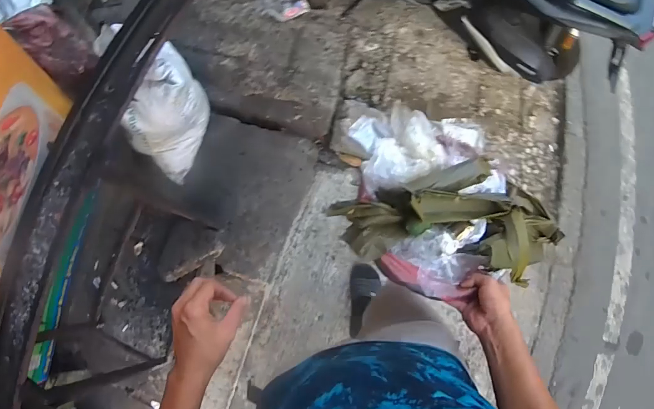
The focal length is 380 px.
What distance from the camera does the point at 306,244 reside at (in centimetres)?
138.6

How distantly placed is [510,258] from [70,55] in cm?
104.4

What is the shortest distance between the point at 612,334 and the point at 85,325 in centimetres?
204.3

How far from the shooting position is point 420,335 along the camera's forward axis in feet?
1.956

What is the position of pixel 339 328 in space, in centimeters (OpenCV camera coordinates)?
(4.6, 44.0, 131.2)

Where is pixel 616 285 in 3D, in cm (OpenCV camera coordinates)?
(123.8, 37.6, 126.4)

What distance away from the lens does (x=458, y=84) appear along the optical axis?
1503 millimetres

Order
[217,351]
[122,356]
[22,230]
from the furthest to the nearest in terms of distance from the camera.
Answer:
[122,356], [22,230], [217,351]

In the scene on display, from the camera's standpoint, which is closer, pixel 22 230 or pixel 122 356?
pixel 22 230

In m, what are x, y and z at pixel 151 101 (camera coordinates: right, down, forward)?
(-0.548, -0.315, 1.077)

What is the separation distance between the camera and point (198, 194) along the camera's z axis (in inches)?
53.28

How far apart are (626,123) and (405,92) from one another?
3.971 feet

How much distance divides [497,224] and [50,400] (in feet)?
3.077

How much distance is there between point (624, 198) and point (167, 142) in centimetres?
198.2

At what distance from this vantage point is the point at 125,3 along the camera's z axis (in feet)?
4.482

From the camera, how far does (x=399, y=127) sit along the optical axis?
1.979 feet

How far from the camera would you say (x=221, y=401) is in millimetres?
1214

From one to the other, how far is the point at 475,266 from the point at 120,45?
32.31 inches

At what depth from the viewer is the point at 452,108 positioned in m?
1.499

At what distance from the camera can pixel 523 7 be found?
1084 mm

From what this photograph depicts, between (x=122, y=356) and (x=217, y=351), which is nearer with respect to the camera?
(x=217, y=351)

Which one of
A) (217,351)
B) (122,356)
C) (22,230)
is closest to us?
(217,351)
